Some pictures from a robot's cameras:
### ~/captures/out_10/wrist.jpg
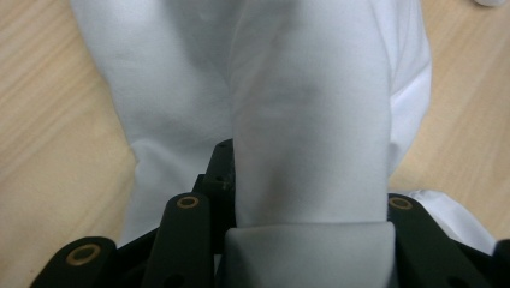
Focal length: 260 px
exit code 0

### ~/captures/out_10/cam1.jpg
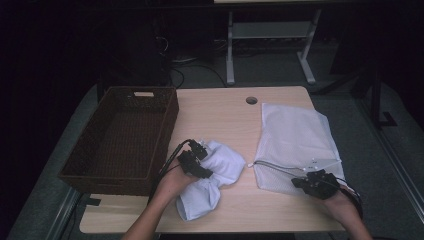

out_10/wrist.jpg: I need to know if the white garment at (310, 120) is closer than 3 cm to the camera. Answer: No.
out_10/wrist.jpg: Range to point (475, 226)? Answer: 12.1 cm.
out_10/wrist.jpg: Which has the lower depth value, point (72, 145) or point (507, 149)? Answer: Point (72, 145).
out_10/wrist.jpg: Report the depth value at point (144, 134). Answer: 10.9 cm.
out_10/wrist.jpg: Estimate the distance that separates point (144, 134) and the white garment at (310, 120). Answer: 7.5 cm.
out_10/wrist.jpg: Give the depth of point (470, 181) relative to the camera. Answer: 14.2 cm.
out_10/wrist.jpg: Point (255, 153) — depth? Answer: 7.1 cm.
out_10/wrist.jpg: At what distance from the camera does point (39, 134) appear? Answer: 12.2 cm.
